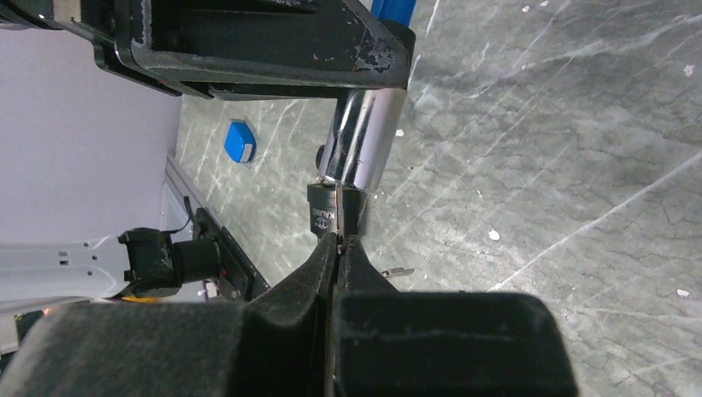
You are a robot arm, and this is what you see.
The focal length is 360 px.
Looking through the camera, the spot at 564,292 is about 21 cm away.
The depth of the spot at 234,293 is 50 cm.
The spot at 206,155 has a depth from the camera of 59 cm.
